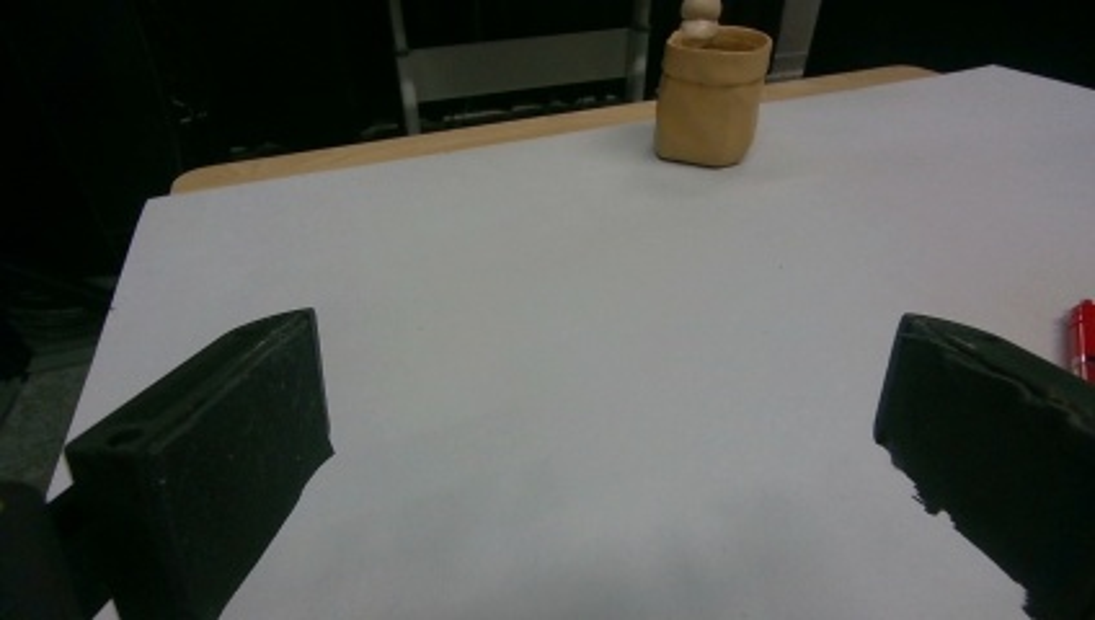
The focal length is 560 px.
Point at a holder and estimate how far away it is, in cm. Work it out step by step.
Pixel: (708, 96)
Edges: (662, 84), (758, 103)
Size in pixels = sqrt((758 - 662)**2 + (103 - 84)**2) = 98 px
Real size ~ 6.5 cm
Distance from the camera = focal length * real size / size in pixels = 560 * 6.5 / 98 = 37.1 cm
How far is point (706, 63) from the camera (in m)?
0.352
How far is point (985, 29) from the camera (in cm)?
98.4
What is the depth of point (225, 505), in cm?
6.6
